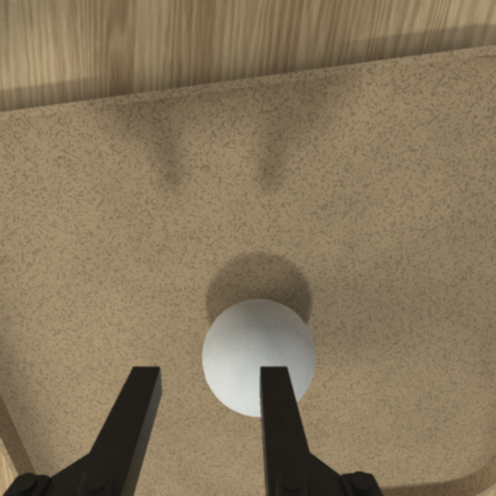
lateral correction for the ball:
1.5 centimeters to the right
fingertip-to-tray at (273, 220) displacement:
2.6 centimeters to the right, 2.9 centimeters up, 8.9 centimeters forward
tool tip to the ball along axis:
4.2 centimeters
the point at (418, 124) axial distance ahead of gripper:
8.7 centimeters
